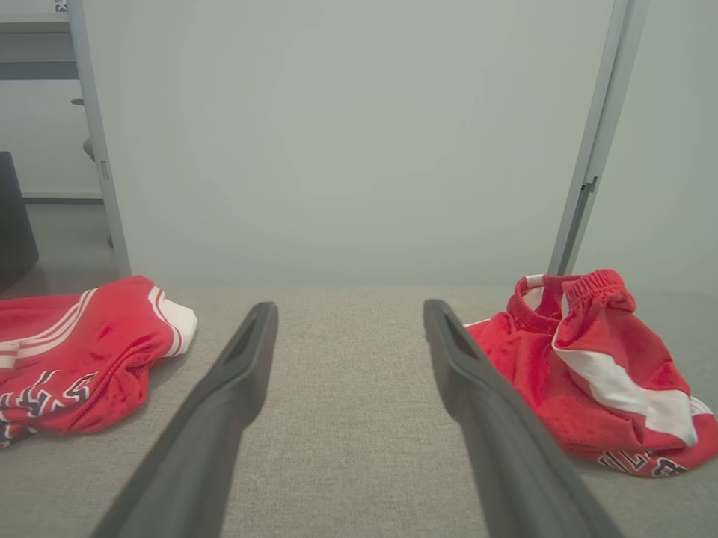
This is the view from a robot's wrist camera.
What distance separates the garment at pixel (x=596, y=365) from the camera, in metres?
0.232 metres.
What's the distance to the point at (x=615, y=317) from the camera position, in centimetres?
25.7 centimetres.
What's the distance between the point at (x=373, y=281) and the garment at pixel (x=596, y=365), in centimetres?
60.1 centimetres.
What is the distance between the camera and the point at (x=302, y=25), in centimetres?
63.3 centimetres.
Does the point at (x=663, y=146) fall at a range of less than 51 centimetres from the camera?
No.
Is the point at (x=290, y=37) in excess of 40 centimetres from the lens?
Yes.
